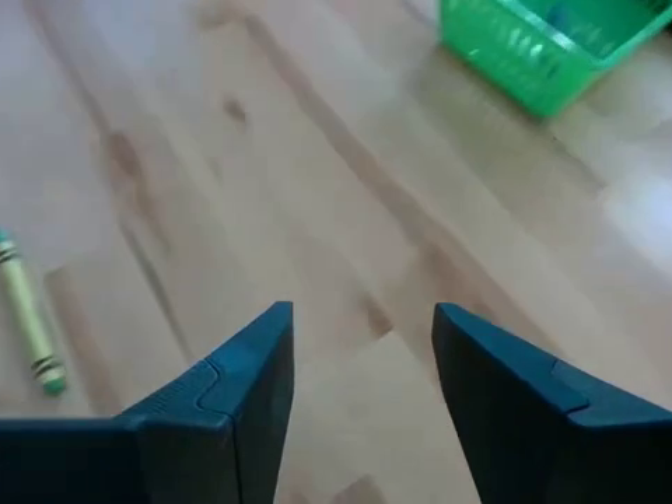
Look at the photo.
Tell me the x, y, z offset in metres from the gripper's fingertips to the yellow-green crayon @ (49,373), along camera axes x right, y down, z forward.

(-0.134, 0.035, 0.088)

